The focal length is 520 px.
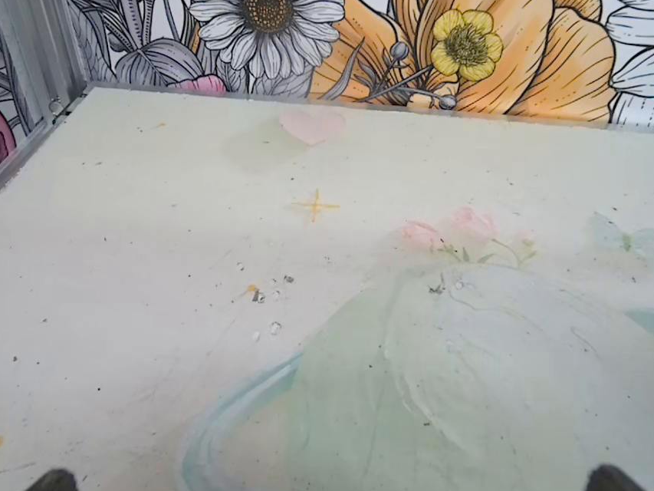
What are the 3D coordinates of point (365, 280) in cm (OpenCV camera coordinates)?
(2.1, 1.7, 29.0)

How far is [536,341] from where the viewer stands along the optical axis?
26.4 cm

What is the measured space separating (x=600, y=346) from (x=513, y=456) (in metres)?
0.08

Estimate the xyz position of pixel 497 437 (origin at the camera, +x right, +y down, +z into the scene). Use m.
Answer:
(0.073, 0.076, 0.228)

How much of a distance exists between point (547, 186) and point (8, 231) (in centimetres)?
34.6

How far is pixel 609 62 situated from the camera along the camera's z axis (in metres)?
0.42

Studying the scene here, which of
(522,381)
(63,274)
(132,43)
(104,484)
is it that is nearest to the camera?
(104,484)

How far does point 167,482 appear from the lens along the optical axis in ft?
0.69

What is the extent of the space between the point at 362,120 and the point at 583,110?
20.4 cm

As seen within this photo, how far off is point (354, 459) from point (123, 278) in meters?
0.15

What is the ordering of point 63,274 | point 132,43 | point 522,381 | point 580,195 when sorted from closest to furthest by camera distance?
point 522,381 < point 63,274 < point 580,195 < point 132,43

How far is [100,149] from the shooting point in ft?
1.22

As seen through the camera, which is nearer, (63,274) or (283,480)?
(283,480)

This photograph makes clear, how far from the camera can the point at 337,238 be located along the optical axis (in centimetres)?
31.4

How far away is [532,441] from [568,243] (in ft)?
0.44

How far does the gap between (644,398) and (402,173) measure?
0.19 meters

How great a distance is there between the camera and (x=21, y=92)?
1.452 feet

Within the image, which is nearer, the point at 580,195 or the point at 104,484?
the point at 104,484

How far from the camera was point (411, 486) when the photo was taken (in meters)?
0.21

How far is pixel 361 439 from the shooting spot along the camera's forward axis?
0.23m

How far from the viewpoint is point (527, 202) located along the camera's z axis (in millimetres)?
343

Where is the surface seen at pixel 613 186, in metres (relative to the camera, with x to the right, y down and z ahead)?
(0.202, -0.040, 0.359)

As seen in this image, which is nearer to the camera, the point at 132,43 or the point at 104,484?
the point at 104,484
